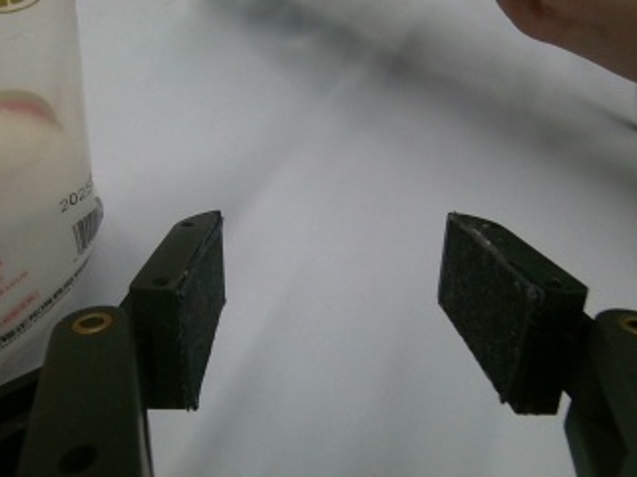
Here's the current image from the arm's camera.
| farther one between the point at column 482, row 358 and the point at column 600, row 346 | point at column 482, row 358 |
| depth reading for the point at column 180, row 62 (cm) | 24.8 |
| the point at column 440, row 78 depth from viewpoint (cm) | 32.0 |
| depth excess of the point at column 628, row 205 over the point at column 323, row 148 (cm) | 6.6 |
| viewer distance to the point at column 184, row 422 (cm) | 15.5 |
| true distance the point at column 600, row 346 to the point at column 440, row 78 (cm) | 28.8 |
